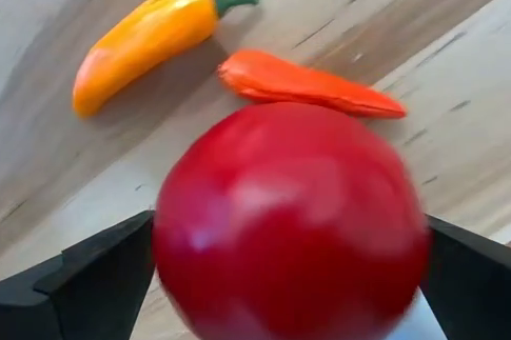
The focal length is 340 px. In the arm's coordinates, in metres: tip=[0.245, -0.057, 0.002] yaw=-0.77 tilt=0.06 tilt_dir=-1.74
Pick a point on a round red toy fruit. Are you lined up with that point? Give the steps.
Round red toy fruit: at (292, 234)
Going straight down, the gripper lands at: (285, 228)
Error right in the picture ≈ -0.002 m
Error up in the picture ≈ 0.018 m
Picture right, in the arm's axes = (cos(yaw), sin(yaw)) = (cos(-0.77), sin(-0.77)) = (0.718, -0.696)
Picture up, in the arm's axes = (-sin(yaw), cos(yaw)) = (0.696, 0.718)
Move = error right × picture right + error up × picture up = -0.002 × (0.718, -0.696) + 0.018 × (0.696, 0.718) = (0.011, 0.014) m
New position = tip + move = (0.245, -0.057) + (0.011, 0.014) = (0.256, -0.043) m
Length of the move = √(0.011² + 0.014²) = 0.018 m
Lined up (within 0.02 m)? 0.018 < 0.02, so yes
